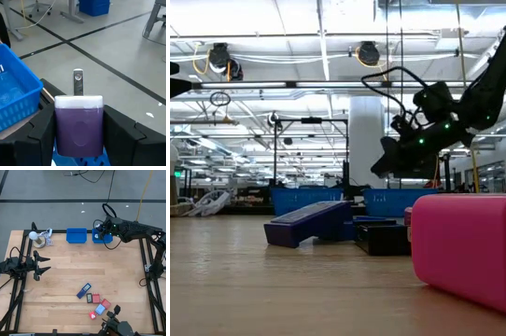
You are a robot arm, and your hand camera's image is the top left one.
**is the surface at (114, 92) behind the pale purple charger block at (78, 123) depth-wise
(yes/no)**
yes

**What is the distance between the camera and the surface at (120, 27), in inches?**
101.6 in

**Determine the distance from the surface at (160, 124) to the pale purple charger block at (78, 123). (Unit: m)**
1.341 m

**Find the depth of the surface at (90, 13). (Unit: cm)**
286.4 cm

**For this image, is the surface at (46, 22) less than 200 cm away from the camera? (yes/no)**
no

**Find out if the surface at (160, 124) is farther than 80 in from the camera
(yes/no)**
no

